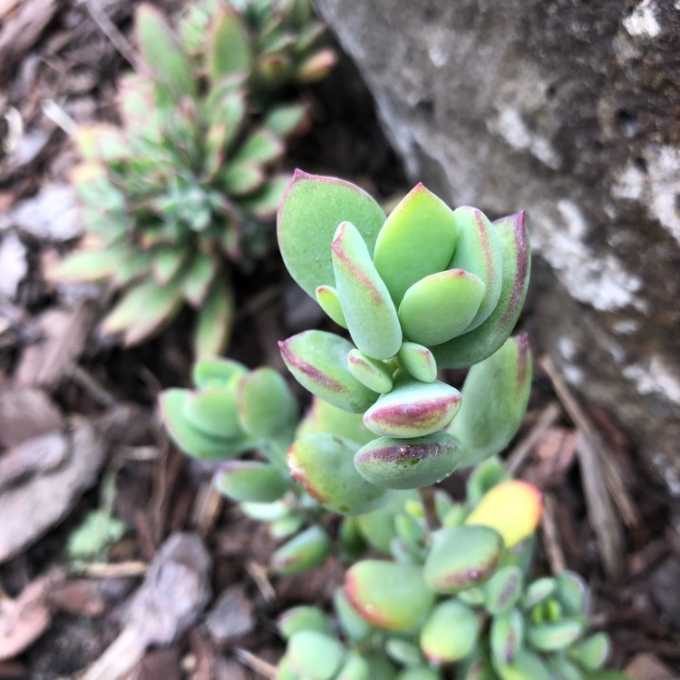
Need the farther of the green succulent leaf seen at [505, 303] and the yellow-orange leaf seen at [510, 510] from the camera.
The more distant is the yellow-orange leaf.
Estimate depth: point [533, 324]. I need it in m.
Estimated at 0.407 m.
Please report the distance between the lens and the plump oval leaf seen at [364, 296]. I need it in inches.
The camera is 8.0 in from the plump oval leaf seen at [364, 296].
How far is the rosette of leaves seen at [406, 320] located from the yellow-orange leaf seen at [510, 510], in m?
It comes to 0.088 m.
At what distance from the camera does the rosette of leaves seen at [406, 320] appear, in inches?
8.5 in or so.
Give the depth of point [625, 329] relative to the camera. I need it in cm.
Looks like 35.1 cm.
